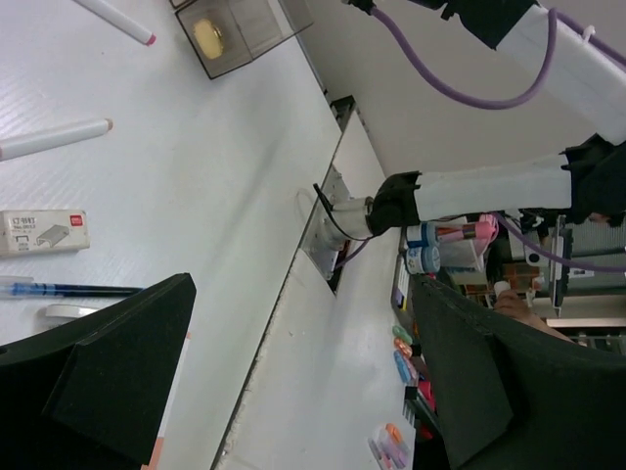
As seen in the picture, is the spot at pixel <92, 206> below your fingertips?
No.
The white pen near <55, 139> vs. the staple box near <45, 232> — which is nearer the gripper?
The staple box.
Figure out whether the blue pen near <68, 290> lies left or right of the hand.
Left.
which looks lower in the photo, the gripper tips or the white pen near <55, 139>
The gripper tips.
